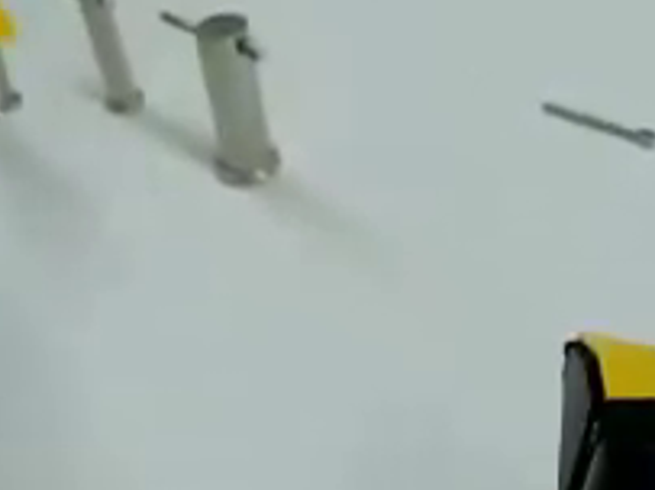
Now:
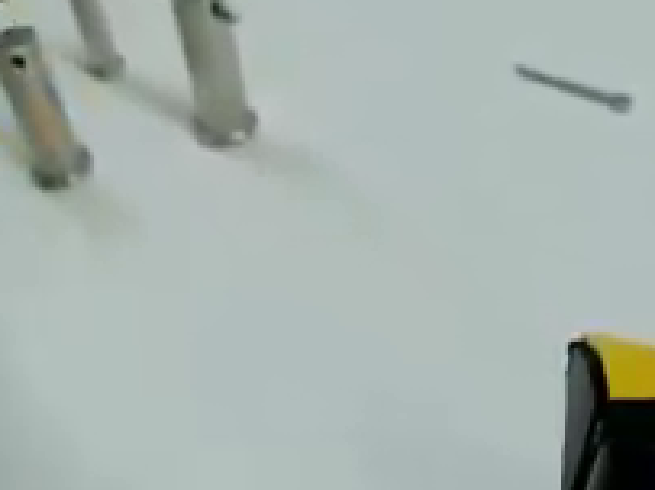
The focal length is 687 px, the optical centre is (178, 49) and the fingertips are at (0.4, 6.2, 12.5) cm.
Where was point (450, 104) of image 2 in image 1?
[469, 141]
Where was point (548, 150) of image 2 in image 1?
[567, 186]
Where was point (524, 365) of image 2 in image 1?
[536, 396]
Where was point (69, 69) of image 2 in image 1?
[87, 103]
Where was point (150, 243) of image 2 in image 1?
[164, 271]
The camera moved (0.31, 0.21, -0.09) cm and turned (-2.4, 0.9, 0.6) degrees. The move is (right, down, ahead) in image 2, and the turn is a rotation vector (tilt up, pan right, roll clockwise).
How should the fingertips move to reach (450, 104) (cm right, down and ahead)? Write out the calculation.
Same point in image 1: (469, 141)
Lens distortion: too large to triangulate
Estimated depth ≈ 25.9 cm
Right of the camera ≈ 10.9 cm
Down from the camera ≈ 2.2 cm
Offset = (right, down, depth) − fingertips = (10.9, 2.2, 25.9) − (0.4, 6.2, 12.5) = (10.5, -4.0, 13.4) cm
Is that point where the fingertips would close? no
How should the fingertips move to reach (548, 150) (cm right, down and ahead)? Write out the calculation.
Same point in image 1: (567, 186)
Lens distortion: too large to triangulate
Estimated depth ≈ 22.4 cm
Right of the camera ≈ 13.6 cm
Down from the camera ≈ 3.7 cm
Offset = (right, down, depth) − fingertips = (13.6, 3.7, 22.4) − (0.4, 6.2, 12.5) = (13.2, -2.5, 9.9) cm
Is that point where the fingertips would close? no
